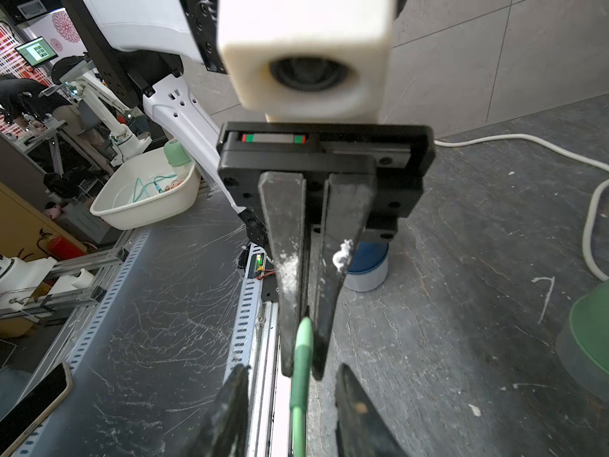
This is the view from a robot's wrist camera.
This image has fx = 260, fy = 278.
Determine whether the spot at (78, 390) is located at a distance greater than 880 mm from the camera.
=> No
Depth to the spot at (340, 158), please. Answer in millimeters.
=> Around 116 mm
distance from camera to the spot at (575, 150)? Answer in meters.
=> Around 0.458 m
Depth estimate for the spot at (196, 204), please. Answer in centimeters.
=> Around 72.6 cm
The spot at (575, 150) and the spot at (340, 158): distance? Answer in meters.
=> Around 0.570 m
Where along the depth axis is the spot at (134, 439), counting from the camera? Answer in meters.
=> Around 0.370 m
